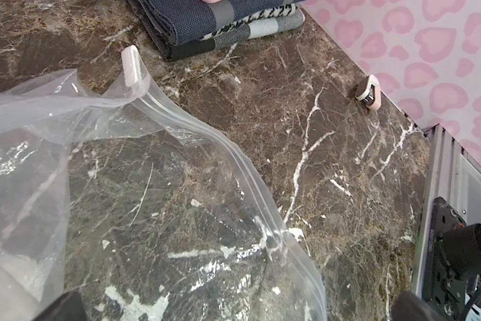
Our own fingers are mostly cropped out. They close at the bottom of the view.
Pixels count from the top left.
How much should the claw move across and up or down to aim at the slider clip at x=131, y=66? left by 8.4 centimetres and up by 1.2 centimetres
What's the z-distance of the slider clip at x=131, y=66 from the camera? 25.9 centimetres
